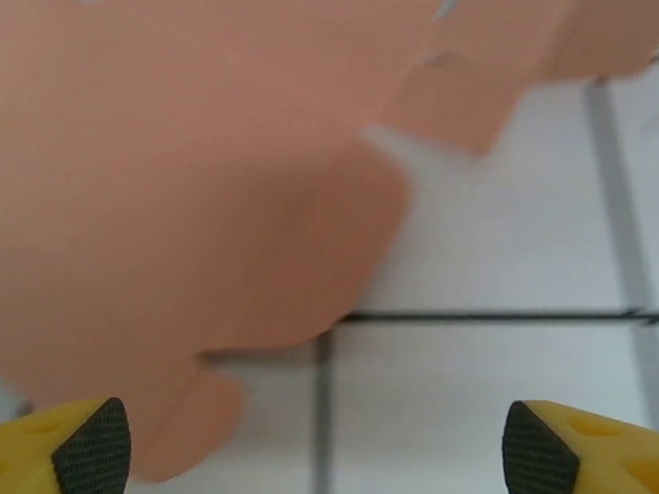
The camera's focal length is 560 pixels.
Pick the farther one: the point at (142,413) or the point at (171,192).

point at (171,192)

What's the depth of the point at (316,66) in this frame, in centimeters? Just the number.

21.7

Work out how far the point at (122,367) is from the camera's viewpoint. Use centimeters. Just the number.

17.9

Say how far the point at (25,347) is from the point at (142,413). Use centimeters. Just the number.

5.0

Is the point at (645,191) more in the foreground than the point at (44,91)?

Yes

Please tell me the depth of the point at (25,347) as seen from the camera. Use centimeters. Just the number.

18.7

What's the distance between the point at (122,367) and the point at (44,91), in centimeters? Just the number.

12.5

